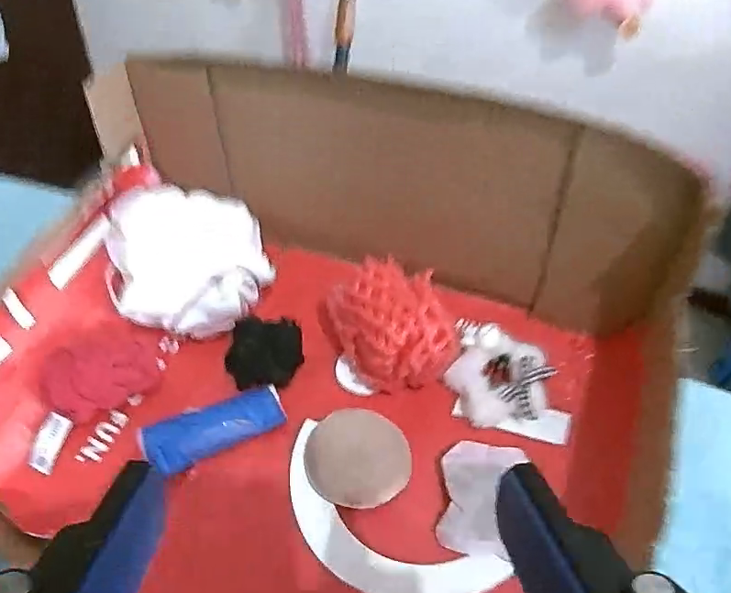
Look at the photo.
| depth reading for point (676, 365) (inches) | 9.0 |
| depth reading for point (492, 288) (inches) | 13.6 |
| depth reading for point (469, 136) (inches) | 11.0 |
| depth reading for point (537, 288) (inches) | 13.0 |
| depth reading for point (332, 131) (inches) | 12.2 |
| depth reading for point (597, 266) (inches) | 11.8 |
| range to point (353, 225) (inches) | 14.0 |
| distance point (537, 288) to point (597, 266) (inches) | 1.7 |
